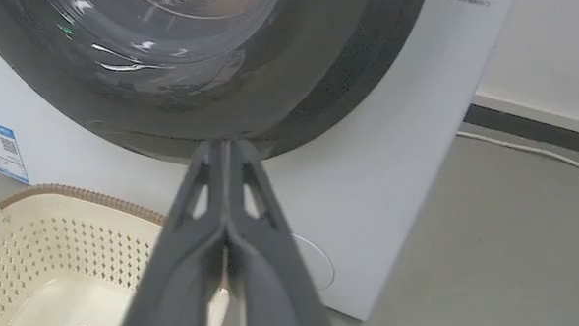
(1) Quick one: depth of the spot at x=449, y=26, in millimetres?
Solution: 371
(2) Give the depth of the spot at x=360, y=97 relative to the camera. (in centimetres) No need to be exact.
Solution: 38
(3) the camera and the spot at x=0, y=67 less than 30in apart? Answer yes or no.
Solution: Yes
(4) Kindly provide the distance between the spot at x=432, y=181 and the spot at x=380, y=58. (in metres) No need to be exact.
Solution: 0.16
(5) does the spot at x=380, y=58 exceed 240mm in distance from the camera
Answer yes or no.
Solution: Yes
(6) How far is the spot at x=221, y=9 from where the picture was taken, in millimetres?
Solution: 456
